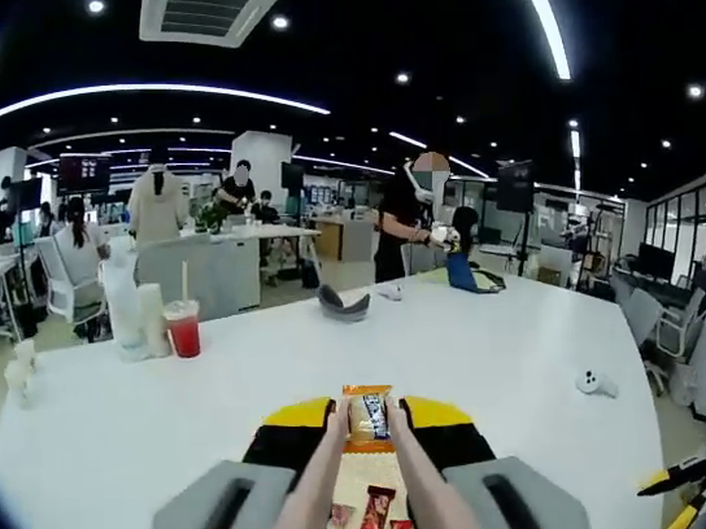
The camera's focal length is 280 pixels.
Question: depth of the red drink cup @ column 182, row 333
Roughly is fine. Tell me briefly.
Answer: I'd say 53 centimetres.

Question: closer one? the white table @ column 496, row 339 / the spot at pixel column 168, row 410
Tell me briefly.
Answer: Looks like the spot at pixel column 168, row 410.

Question: Which one is farther, camera-wise: the spot at pixel column 491, row 375 or the spot at pixel column 534, row 272? Tell me briefly.
Answer: It would be the spot at pixel column 534, row 272.

